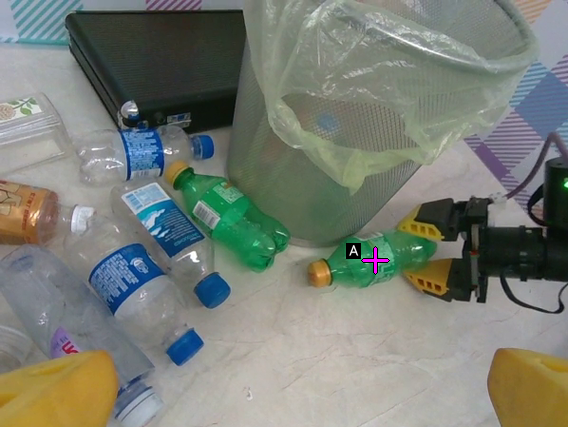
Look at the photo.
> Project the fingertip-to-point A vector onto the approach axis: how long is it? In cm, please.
29.9
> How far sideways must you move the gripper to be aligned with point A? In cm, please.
right by 8.8
